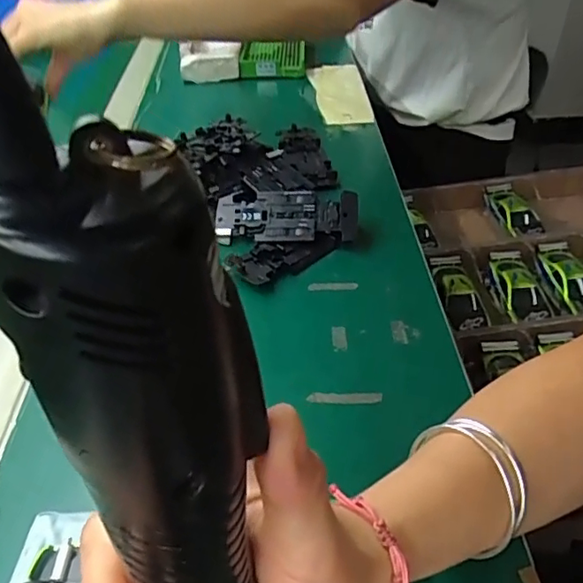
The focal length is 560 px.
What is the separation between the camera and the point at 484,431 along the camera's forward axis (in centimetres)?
27.6

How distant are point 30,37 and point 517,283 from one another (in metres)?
0.577

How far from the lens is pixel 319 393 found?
37.4 cm

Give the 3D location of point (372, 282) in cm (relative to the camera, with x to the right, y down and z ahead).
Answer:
(6.6, -0.8, 46.0)

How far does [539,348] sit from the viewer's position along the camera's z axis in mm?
609

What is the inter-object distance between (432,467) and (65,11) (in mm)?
464

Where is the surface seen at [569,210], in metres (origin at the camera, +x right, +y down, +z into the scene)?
(0.443, -0.129, 0.897)

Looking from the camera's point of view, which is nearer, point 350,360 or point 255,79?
point 350,360

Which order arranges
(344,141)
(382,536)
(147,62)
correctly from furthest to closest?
(147,62), (344,141), (382,536)

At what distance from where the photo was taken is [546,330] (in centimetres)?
61.6

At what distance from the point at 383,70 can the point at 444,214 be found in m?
0.228

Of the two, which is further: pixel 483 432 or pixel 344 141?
pixel 344 141

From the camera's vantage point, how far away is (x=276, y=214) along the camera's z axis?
0.498 meters

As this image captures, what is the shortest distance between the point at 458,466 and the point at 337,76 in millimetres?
682

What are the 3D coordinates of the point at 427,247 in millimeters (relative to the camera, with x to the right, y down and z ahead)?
(183, -58, 752)

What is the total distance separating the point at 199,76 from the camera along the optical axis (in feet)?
2.587

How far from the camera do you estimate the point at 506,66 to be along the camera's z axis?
0.806 meters

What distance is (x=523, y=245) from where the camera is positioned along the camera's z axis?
730mm

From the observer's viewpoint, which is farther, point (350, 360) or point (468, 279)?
point (468, 279)

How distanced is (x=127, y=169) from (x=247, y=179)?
446 mm

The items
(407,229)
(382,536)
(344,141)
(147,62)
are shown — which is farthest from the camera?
(147,62)

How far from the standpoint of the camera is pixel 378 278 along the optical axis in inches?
18.26

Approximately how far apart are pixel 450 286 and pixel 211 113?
41.3 cm
